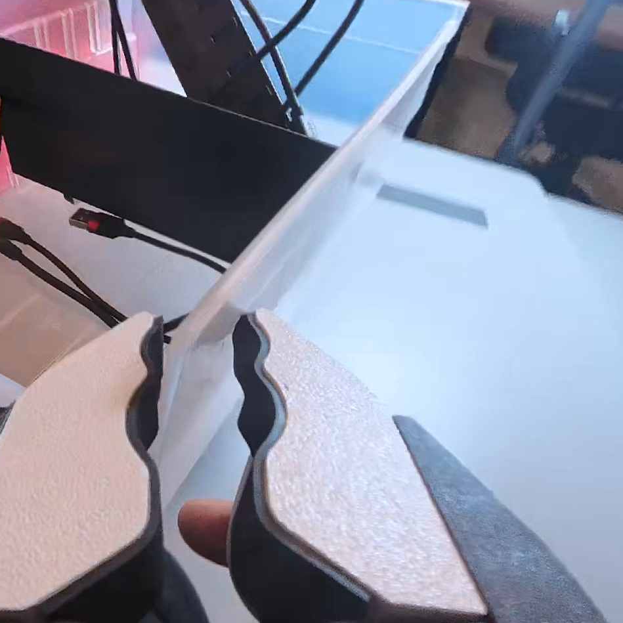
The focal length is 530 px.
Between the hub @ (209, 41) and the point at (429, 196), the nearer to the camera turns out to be the hub @ (209, 41).
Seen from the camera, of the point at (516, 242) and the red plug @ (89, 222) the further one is the point at (516, 242).
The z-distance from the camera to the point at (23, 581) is 5.7 cm.
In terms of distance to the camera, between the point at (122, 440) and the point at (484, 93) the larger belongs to the point at (484, 93).
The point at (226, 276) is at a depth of 13.2 cm.
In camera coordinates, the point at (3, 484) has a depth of 6.9 cm.
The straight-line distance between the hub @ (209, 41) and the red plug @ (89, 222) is 10.3 cm.
